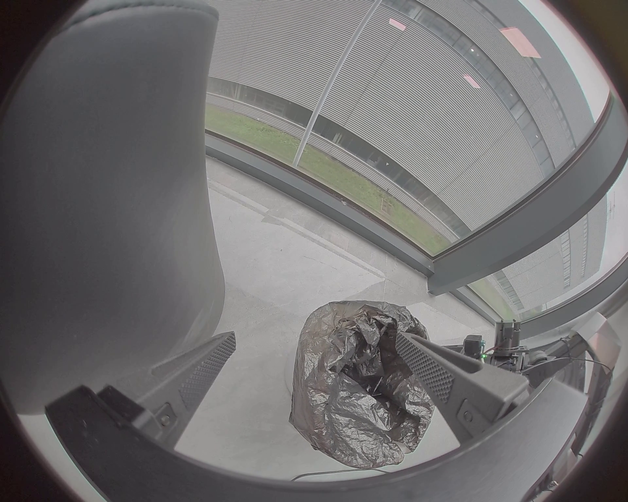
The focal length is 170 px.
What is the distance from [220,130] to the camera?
483 mm

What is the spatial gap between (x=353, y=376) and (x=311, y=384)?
184 mm

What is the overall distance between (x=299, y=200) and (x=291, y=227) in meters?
0.112

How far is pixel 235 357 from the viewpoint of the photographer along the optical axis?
0.317 m

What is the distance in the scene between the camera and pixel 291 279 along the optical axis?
43.3 centimetres

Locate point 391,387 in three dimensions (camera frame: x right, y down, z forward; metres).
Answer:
(0.130, 0.228, 0.226)

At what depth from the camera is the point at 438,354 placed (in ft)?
0.197

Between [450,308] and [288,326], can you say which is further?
[450,308]

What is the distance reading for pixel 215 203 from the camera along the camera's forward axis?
17.22 inches

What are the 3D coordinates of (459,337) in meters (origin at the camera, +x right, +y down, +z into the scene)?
(0.649, 0.375, 0.564)

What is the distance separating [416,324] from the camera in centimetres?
21.0

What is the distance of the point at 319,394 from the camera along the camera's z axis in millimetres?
136

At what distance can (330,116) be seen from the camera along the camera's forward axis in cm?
42.2

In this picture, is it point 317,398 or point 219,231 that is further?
point 219,231

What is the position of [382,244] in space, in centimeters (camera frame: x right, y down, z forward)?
(24.3, -2.9, 57.5)

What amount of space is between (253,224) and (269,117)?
34.5 centimetres

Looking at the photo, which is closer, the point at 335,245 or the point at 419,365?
the point at 419,365

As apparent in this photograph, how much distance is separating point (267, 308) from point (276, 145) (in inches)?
19.97

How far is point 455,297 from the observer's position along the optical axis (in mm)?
648

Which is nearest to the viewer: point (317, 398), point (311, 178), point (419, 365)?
point (419, 365)

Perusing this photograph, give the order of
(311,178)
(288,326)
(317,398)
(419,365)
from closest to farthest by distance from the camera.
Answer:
1. (419,365)
2. (317,398)
3. (288,326)
4. (311,178)

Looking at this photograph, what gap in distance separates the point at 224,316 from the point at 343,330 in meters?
0.292

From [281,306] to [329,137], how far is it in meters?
0.508
